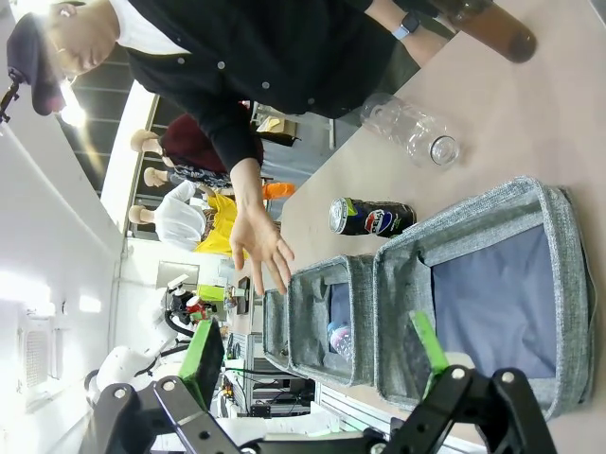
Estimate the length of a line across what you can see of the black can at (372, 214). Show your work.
True size ≈ 4.7 cm
Edges: (371, 232), (373, 202)
Size in the image = √((373 - 371)² + (232 - 202)²) = 30 px
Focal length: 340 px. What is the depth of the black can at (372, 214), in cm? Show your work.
Distance = focal length · true size / size in the image = 340 · 4.7 / 30 = 53.3 cm
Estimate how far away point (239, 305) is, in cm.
251.8
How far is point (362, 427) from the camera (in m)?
0.815
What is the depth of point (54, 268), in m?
2.651
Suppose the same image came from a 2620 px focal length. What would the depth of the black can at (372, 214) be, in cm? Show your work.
Distance = focal length · true size / size in the image = 2620 · 4.7 / 30 = 410.5 cm
